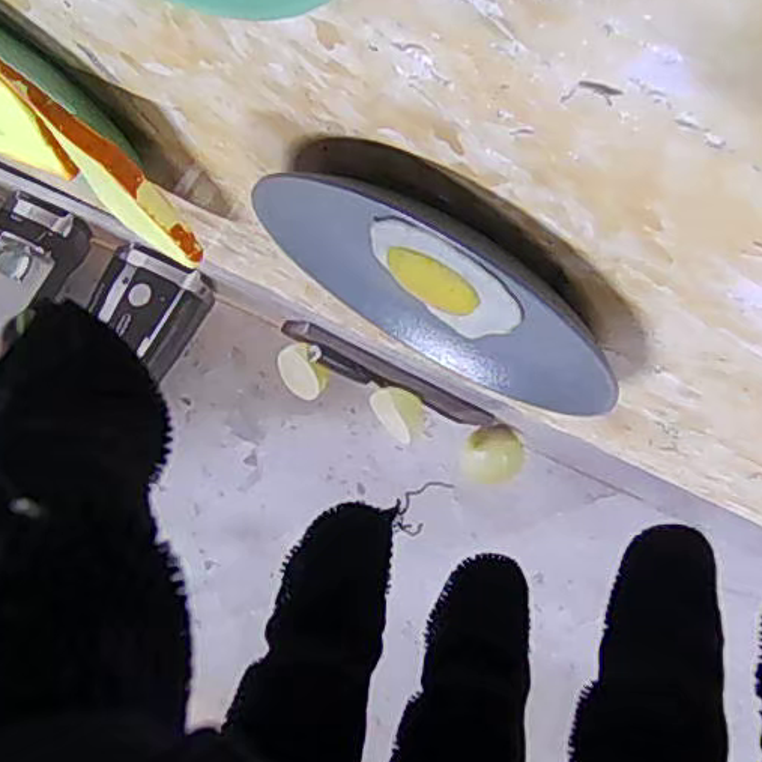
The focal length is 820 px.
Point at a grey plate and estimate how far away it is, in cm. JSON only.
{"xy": [492, 362], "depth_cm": 41.5}
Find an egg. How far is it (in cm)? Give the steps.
Location: (439, 277)
Edge pixels: (374, 223), (509, 331)
Apparent size = √((509 − 374)² + (331 − 223)²) = 173 px
True size ≈ 7.7 cm
Distance = focal length × true size ÷ apparent size = 820 × 7.7 ÷ 173 = 36.5 cm
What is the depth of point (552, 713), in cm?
55.3
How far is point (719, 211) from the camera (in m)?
0.216
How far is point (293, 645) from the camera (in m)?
0.127
